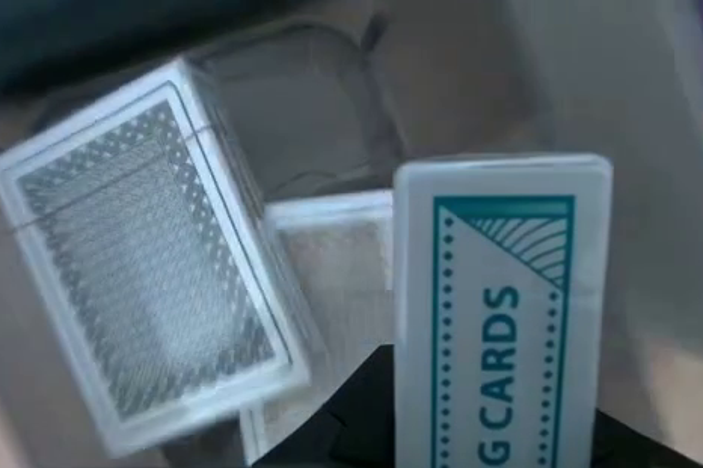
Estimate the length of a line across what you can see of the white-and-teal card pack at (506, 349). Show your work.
Real size ≈ 2.2 cm
Edge pixels: (397, 349), (598, 349)
Size in the image = 598 - 397 = 201 px
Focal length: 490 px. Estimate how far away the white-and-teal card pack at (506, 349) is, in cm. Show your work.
Distance from the camera = focal length * real size / size in the image = 490 * 2.2 / 201 = 5.4 cm
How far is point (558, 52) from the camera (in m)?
0.167
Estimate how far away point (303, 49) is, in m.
0.170
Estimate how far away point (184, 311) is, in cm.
12.5
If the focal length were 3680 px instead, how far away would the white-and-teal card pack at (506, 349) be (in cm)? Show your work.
Distance from the camera = focal length * real size / size in the image = 3680 * 2.2 / 201 = 40.3 cm
